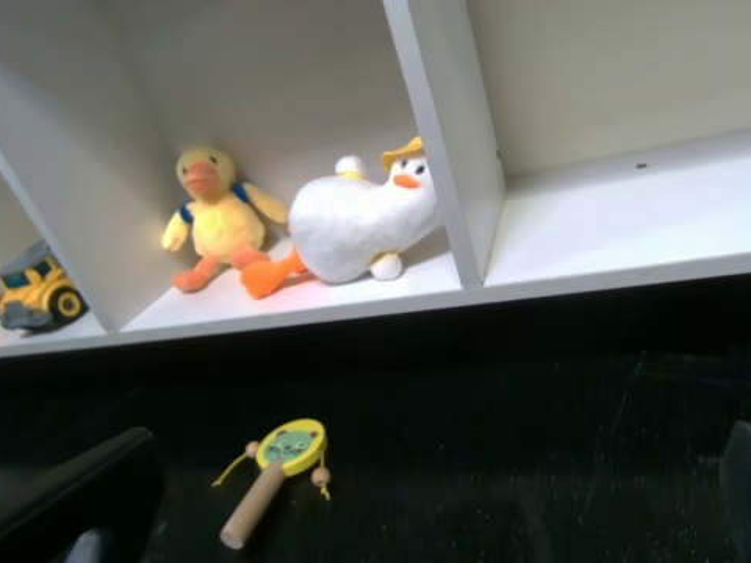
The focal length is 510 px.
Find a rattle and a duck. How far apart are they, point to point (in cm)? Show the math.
Rattle: pixel (288, 452), depth: about 34.2 cm
Duck: pixel (362, 219), depth: about 34.5 cm
Offset in the image plane: about 16.4 cm
Depth offset = 34.5 - 34.2 = 0.3 cm
Straight-line distance = sqrt(offset in the image plane^2 + depth offset^2) = sqrt(16.4^2 + 0.3^2) = 16.4 cm
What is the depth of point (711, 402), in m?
0.297
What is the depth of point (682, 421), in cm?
29.1
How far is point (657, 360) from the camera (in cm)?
33.8
